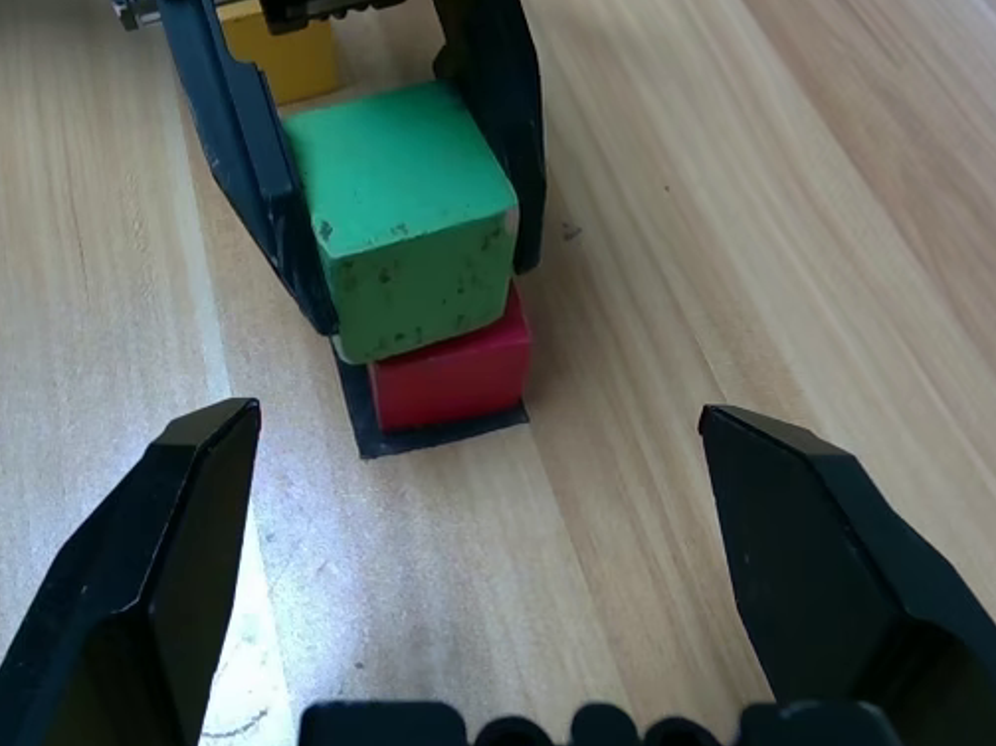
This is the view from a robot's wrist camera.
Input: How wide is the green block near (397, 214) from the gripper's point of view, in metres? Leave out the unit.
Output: 0.042
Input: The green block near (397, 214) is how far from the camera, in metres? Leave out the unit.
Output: 0.162
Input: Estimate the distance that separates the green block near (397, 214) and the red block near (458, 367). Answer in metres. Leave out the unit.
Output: 0.053
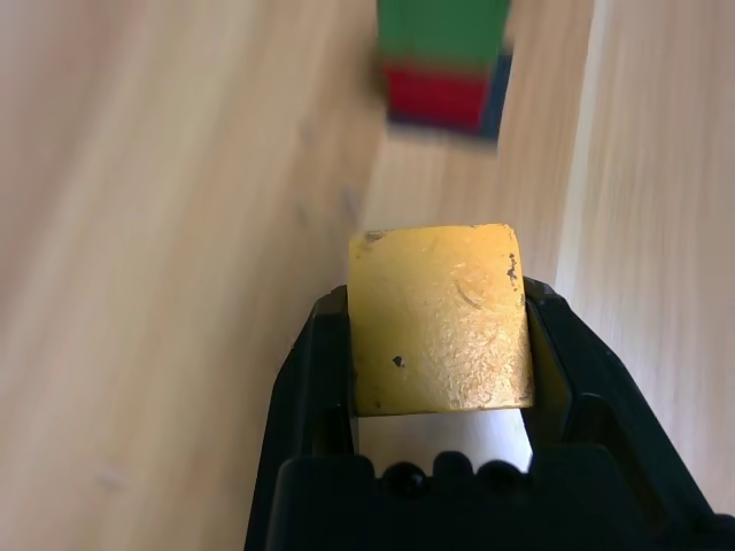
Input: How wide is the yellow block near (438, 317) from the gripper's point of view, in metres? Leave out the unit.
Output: 0.041
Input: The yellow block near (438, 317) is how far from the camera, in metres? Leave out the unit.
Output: 0.105
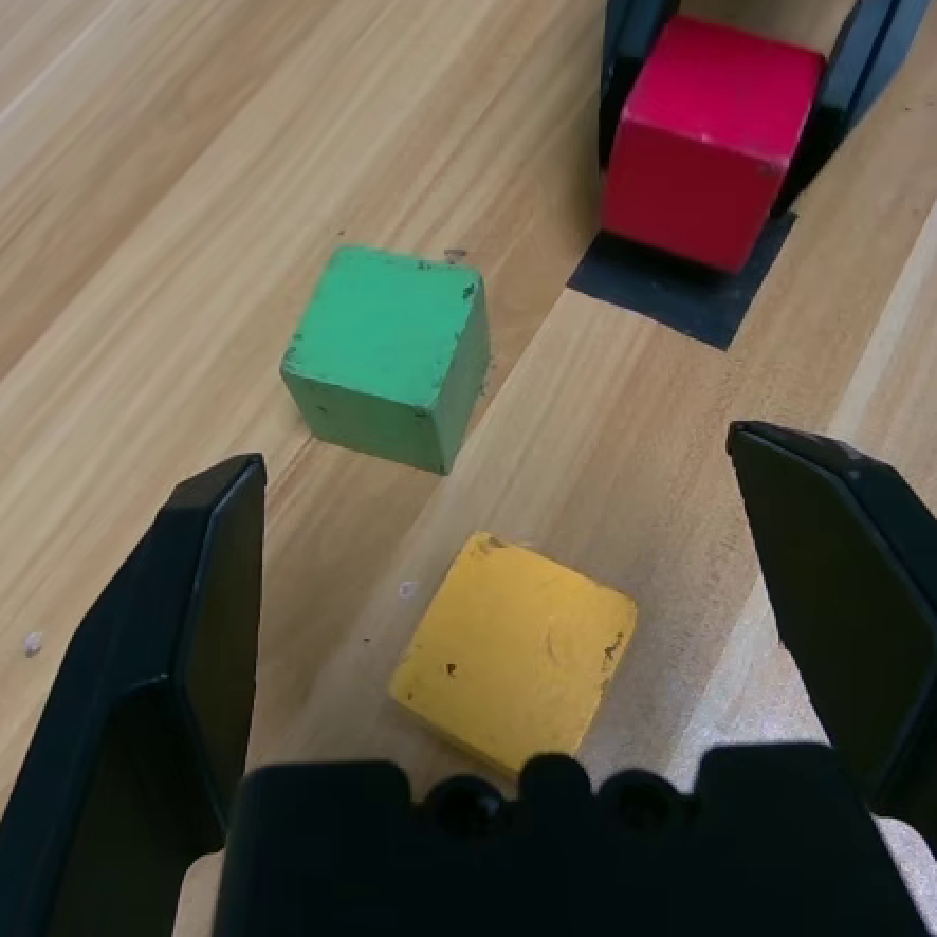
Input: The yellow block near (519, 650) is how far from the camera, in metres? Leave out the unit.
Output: 0.168
